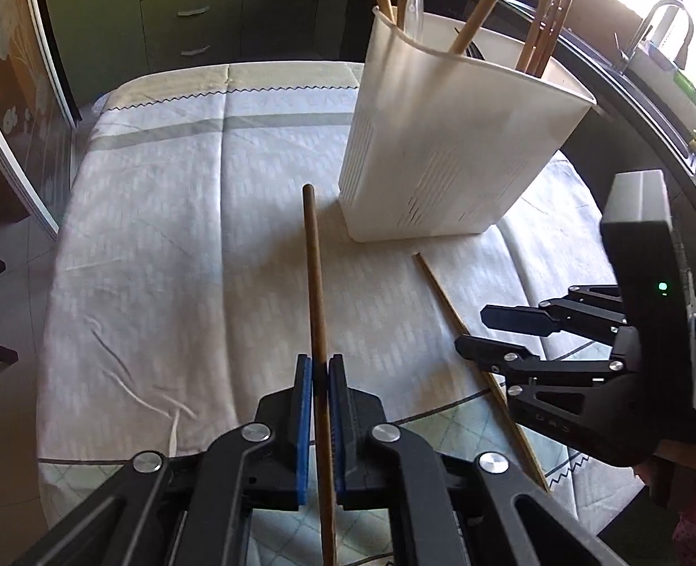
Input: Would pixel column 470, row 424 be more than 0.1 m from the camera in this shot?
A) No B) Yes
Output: B
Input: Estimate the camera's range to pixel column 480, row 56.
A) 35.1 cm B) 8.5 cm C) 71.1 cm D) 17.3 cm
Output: D
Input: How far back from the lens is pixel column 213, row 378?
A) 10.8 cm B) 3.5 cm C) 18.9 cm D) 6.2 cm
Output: C
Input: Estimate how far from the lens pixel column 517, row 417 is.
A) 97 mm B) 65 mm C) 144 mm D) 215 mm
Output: C
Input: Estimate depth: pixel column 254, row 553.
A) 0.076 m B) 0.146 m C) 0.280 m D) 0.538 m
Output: B
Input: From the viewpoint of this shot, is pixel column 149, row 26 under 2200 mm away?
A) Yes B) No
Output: A
